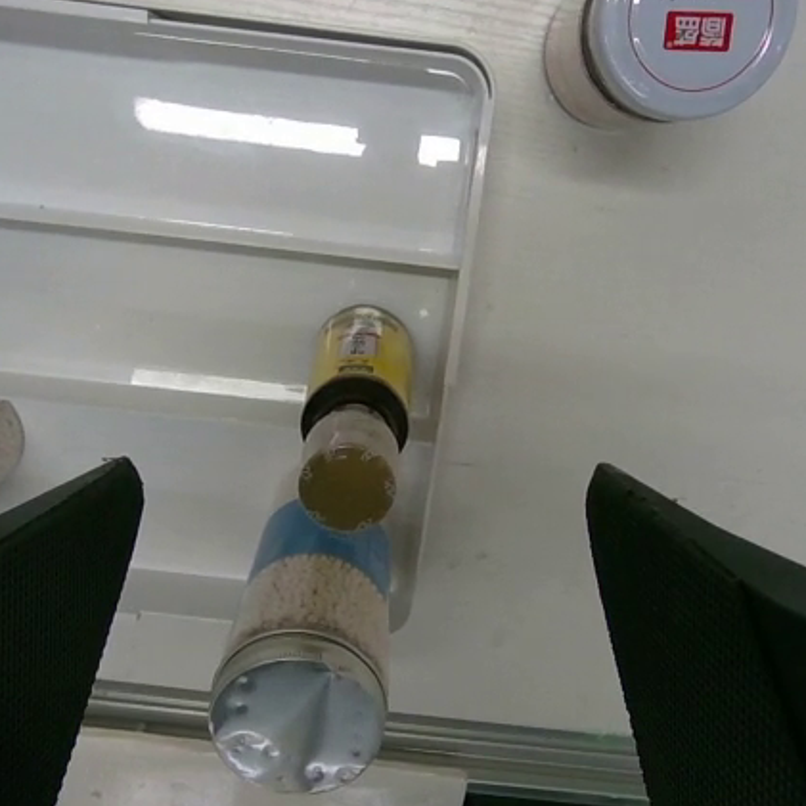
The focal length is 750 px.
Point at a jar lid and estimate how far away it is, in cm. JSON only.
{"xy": [692, 6], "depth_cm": 22.9}
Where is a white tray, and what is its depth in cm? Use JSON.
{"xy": [89, 213], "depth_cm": 33.3}
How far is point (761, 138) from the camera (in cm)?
32.8
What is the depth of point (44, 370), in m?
0.357
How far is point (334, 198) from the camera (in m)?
0.332
